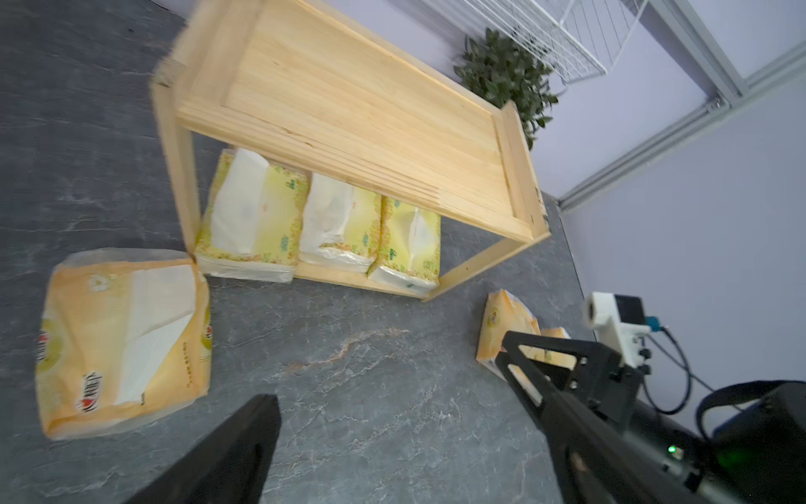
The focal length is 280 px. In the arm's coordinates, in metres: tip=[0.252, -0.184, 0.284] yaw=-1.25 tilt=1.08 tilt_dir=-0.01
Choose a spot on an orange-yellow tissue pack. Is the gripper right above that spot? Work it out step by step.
Orange-yellow tissue pack: at (124, 345)
Where the gripper would land: (272, 417)
Gap right in the picture ≈ -0.133 m
Gap up in the picture ≈ 0.050 m
Picture right, in the arm's axes = (cos(yaw), sin(yaw)) = (cos(-1.25), sin(-1.25)) = (0.315, -0.949)
Picture up, in the arm's axes = (-sin(yaw), cos(yaw)) = (0.949, 0.315)
Move = gap right · picture right + gap up · picture up = -0.133 · (0.315, -0.949) + 0.050 · (0.949, 0.315) = (0.006, 0.142) m
Target = tip + move = (0.252, -0.184) + (0.006, 0.142) = (0.258, -0.042) m
Distance to move = √(0.006² + 0.142²) = 0.142 m
Lined up (within 0.02 m)? 0.142 ≥ 0.02, so no
